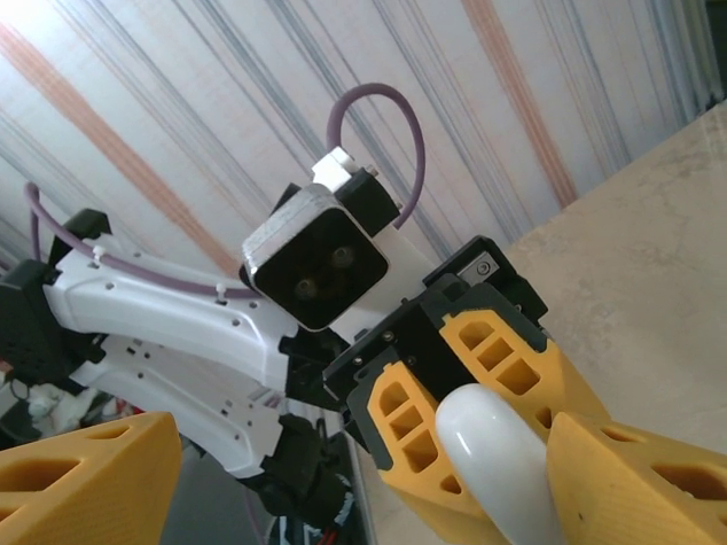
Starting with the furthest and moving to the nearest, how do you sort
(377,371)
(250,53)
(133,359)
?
(250,53)
(133,359)
(377,371)

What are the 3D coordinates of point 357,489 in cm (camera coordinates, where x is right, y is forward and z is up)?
(-0.8, 54.4, -26.4)

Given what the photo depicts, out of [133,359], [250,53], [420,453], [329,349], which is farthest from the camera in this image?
[250,53]

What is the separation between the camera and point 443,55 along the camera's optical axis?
0.640 metres

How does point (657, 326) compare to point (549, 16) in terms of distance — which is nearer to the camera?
point (657, 326)

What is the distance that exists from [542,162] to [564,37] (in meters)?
0.184

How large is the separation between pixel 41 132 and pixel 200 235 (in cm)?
24.7

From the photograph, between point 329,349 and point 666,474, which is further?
point 329,349

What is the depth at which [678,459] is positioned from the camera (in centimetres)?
7.1

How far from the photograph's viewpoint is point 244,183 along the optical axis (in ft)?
2.219

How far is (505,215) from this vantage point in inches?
30.11

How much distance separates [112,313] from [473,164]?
1.865 ft

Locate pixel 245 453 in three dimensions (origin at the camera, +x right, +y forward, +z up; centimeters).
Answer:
(-11.5, 43.7, -17.7)

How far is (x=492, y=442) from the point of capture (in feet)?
0.346

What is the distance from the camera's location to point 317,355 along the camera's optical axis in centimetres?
30.4

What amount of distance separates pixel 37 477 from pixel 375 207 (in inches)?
4.92

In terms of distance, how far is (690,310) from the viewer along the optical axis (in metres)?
0.462

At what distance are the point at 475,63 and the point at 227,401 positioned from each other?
56.5 cm

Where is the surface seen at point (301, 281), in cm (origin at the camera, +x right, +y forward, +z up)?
(-2.2, 15.8, -0.3)

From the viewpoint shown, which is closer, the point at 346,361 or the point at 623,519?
the point at 623,519

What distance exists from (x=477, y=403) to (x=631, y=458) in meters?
0.045

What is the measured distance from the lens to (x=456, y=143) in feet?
2.298

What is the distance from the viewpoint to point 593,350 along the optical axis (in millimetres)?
495
